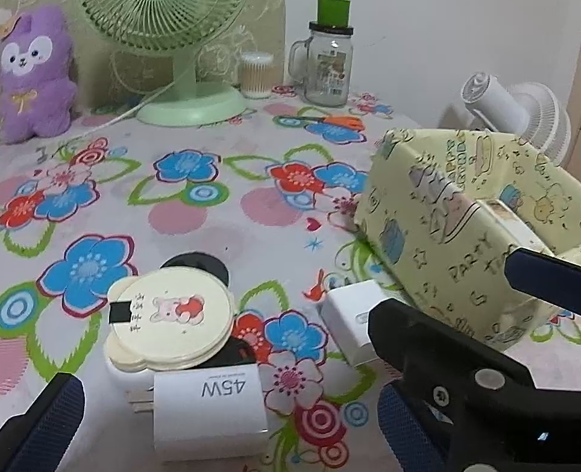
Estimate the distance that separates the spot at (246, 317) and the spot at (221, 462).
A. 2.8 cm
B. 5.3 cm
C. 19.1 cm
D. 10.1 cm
D
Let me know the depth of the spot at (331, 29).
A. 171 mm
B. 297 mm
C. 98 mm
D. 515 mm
D
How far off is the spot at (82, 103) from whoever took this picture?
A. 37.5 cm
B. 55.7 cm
B
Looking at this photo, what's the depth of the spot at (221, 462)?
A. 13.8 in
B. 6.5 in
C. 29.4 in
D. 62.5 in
B
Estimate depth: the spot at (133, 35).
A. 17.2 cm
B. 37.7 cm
B
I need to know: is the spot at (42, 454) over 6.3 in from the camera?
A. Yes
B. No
B
